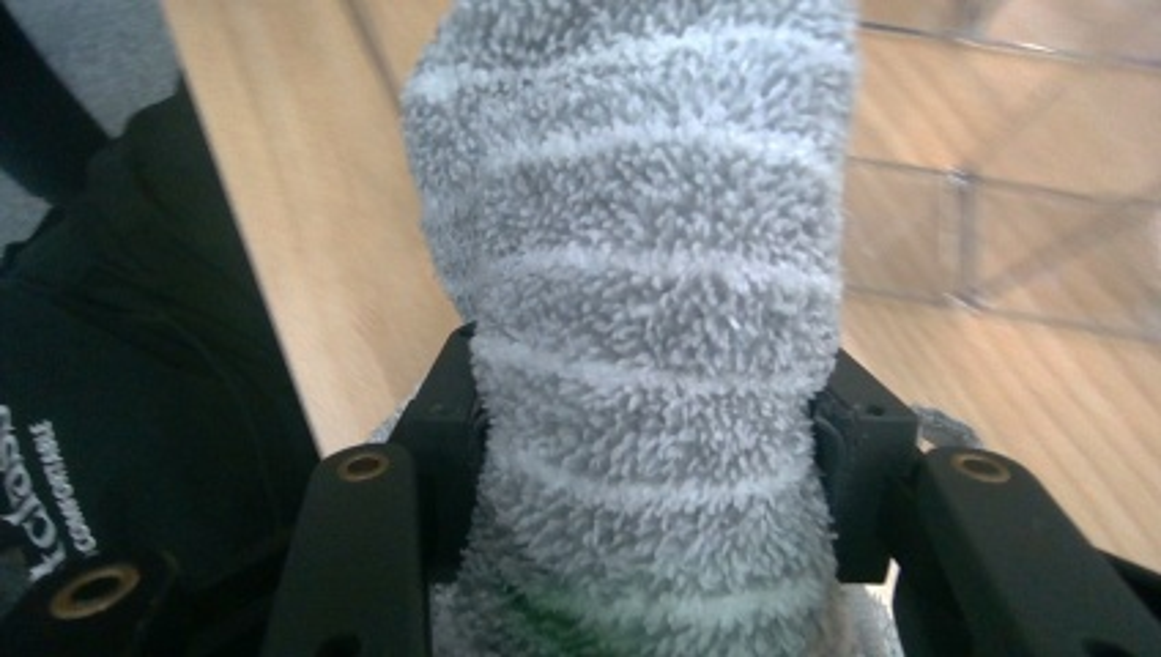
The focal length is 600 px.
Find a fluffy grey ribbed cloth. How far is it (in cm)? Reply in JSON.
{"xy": [625, 127], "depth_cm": 6.9}
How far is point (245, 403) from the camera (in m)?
0.251
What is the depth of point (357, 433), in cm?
17.3
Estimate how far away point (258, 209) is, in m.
0.195
